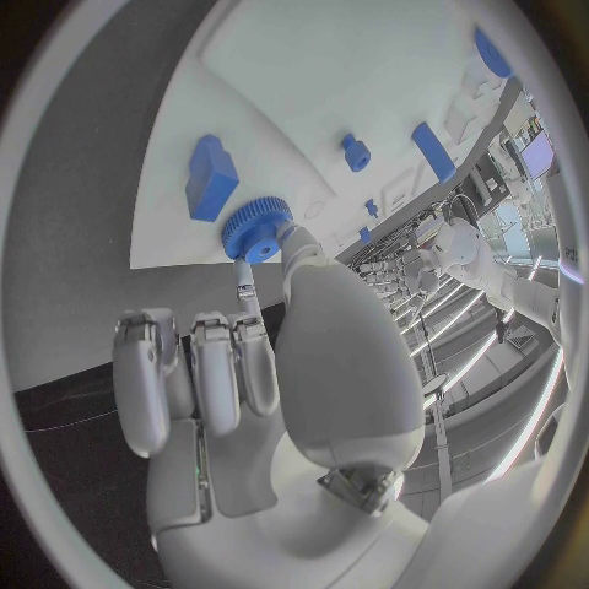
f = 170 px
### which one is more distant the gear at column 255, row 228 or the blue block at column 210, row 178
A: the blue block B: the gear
B

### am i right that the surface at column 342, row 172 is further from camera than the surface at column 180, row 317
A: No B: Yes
A

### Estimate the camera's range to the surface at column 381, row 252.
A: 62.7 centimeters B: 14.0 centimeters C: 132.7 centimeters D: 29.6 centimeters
A

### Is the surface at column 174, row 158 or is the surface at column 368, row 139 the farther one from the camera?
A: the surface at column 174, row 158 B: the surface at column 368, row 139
B

